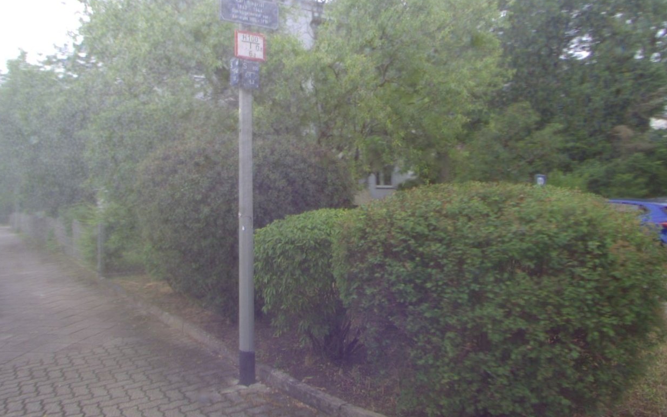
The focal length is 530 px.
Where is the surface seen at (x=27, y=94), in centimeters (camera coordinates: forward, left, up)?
(1491, 910, 325)

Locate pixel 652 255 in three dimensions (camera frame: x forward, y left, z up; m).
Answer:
(2.90, -1.63, -0.23)

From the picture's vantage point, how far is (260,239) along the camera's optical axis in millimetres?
4467

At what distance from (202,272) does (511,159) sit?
44.9 ft

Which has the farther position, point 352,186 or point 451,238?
point 352,186

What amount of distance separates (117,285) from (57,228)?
761cm

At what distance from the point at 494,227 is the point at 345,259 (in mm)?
967

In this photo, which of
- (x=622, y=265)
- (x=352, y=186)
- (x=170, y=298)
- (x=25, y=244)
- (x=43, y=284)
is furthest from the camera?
(x=25, y=244)

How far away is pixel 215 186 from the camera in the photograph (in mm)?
4942

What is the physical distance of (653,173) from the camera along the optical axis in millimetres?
21371

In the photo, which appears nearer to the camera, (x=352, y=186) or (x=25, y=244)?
(x=352, y=186)

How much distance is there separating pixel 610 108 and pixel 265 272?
21.0 metres

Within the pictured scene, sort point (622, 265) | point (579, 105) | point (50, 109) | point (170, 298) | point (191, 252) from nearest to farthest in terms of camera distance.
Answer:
point (622, 265)
point (191, 252)
point (170, 298)
point (50, 109)
point (579, 105)

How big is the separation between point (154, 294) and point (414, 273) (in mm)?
5719

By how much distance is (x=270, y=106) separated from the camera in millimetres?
6073

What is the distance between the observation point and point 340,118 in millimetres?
7395

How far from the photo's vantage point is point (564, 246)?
2770mm

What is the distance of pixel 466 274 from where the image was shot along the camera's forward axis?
2.96 m

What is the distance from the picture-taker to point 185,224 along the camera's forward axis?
198 inches

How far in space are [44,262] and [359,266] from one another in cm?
1174

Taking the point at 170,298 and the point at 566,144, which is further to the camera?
the point at 566,144

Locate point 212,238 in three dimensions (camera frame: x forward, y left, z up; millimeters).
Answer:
(5045, 1181, -277)

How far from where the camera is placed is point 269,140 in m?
5.97
